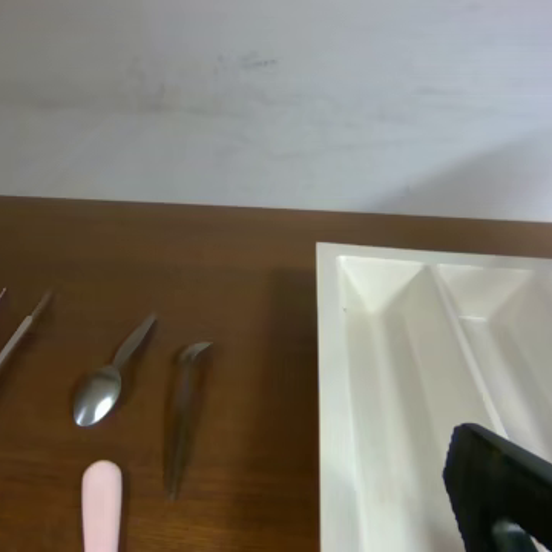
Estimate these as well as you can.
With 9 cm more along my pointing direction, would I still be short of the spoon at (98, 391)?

yes

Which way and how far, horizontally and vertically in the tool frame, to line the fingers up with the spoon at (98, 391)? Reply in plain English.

Shift 7.8 cm left and 14.6 cm down.

